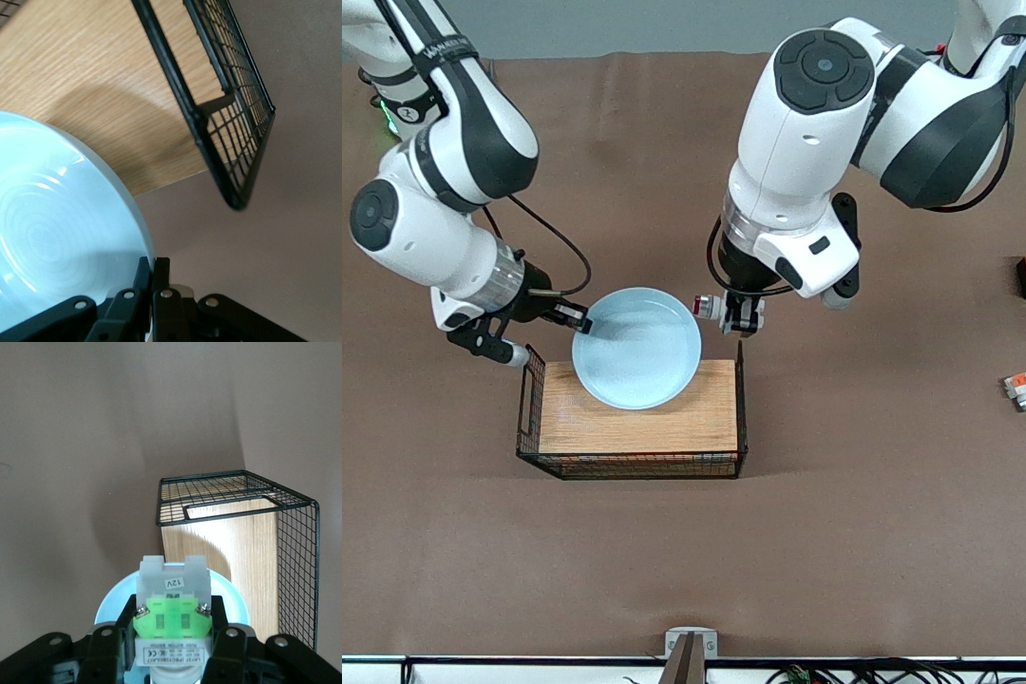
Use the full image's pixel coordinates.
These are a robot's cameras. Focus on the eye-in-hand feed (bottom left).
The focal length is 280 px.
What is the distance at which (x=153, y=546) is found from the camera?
1.738 ft

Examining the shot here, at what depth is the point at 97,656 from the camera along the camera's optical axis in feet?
0.321

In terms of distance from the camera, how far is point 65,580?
544 millimetres

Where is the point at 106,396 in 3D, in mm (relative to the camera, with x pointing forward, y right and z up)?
(460, -104, 190)

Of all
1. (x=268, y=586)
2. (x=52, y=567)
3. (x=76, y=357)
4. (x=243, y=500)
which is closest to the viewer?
(x=243, y=500)

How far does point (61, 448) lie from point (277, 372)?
38.8 cm

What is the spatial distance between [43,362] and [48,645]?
0.465 meters

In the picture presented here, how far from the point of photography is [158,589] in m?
0.135

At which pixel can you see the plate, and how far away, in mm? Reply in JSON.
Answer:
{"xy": [237, 600], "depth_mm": 295}

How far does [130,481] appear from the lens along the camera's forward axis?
497 mm

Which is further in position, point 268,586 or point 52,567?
point 52,567

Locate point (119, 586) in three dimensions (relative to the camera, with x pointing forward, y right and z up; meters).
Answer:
(0.303, -0.055, -0.079)

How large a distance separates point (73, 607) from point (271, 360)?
22.90 inches

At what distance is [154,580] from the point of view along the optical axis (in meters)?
0.136

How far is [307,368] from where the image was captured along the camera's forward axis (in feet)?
1.488

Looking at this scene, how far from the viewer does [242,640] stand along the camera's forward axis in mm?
109

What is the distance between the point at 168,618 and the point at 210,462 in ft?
1.293

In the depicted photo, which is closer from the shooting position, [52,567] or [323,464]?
[323,464]
